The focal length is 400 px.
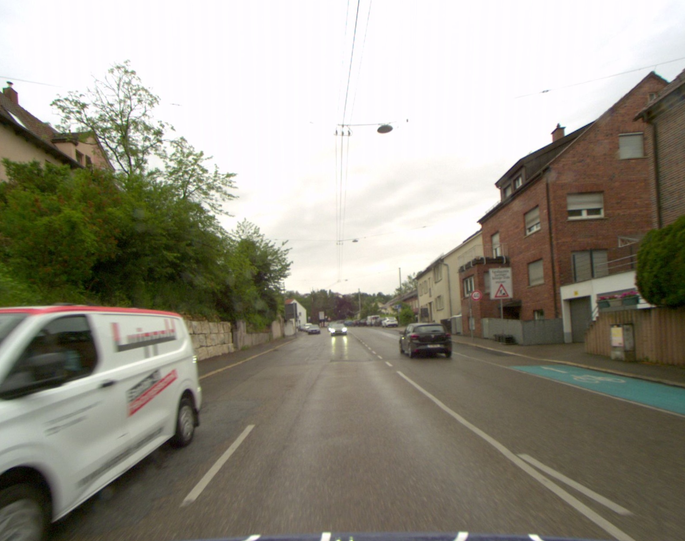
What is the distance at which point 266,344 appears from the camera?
3318 centimetres

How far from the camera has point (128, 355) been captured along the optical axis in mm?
4274

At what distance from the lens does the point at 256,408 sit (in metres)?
8.21

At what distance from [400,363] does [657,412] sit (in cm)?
1006

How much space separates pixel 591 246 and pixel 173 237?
2055cm

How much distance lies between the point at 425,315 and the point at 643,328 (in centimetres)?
3559

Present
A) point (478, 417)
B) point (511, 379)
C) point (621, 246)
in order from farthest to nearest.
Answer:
point (621, 246), point (511, 379), point (478, 417)

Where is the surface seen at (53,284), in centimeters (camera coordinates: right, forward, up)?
(-815, 1110, -39)

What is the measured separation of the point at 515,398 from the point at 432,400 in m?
1.90

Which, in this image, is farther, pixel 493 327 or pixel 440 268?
pixel 440 268

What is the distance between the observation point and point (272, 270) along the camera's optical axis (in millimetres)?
39634

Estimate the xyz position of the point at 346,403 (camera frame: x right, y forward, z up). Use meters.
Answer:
(0.07, 8.31, -2.83)

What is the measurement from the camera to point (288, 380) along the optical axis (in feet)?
40.3

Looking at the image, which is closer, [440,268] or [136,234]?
[136,234]

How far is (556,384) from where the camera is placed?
34.4ft

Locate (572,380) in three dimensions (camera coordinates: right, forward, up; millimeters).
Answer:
(6282, 11001, -3046)

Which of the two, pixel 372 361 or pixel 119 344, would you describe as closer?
pixel 119 344

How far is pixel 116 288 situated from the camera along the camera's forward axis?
609 inches

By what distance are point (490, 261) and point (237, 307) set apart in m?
18.0

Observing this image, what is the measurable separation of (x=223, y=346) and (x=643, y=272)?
1989 cm

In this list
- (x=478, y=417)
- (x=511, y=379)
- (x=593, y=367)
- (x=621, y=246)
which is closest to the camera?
(x=478, y=417)

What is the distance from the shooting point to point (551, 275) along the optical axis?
2132 centimetres

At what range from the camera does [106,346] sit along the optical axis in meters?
4.11
